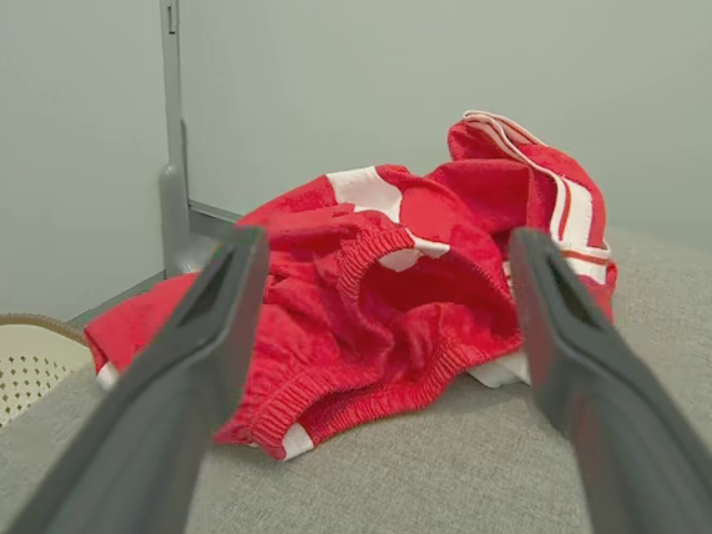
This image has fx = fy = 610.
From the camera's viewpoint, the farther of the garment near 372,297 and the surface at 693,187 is the surface at 693,187.
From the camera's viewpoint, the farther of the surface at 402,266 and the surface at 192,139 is the surface at 192,139.
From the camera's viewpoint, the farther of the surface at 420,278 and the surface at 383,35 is the surface at 383,35.
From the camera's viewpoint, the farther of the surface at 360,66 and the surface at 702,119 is the surface at 360,66.
